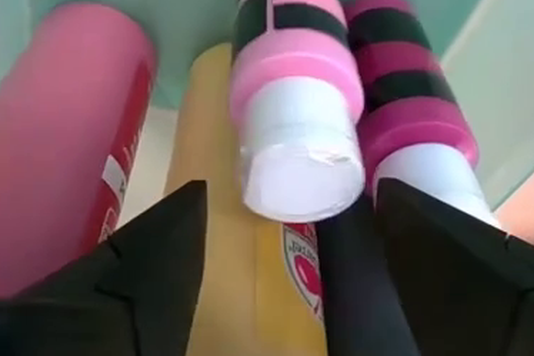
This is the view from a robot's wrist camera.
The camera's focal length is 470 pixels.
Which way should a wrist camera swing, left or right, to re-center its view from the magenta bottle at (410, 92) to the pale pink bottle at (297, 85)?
left
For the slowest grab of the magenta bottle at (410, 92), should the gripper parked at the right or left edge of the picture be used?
left
